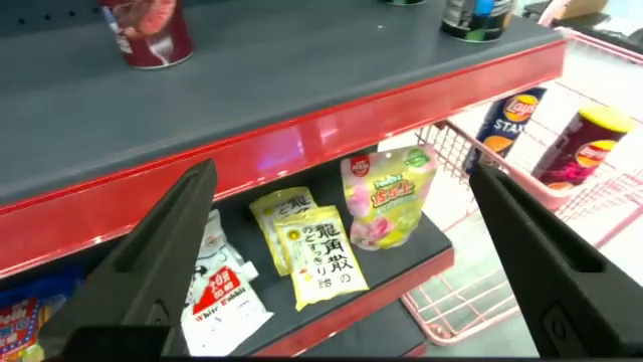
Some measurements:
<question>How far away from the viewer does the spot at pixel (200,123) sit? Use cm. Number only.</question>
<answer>24.2</answer>
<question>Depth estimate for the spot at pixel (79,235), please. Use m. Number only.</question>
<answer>0.210</answer>
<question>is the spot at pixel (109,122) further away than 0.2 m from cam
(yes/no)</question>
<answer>yes</answer>
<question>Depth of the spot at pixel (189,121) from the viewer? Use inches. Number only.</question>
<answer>9.7</answer>
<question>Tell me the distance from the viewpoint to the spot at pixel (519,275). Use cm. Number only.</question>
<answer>9.8</answer>
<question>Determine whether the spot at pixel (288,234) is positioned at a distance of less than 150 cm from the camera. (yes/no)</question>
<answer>yes</answer>
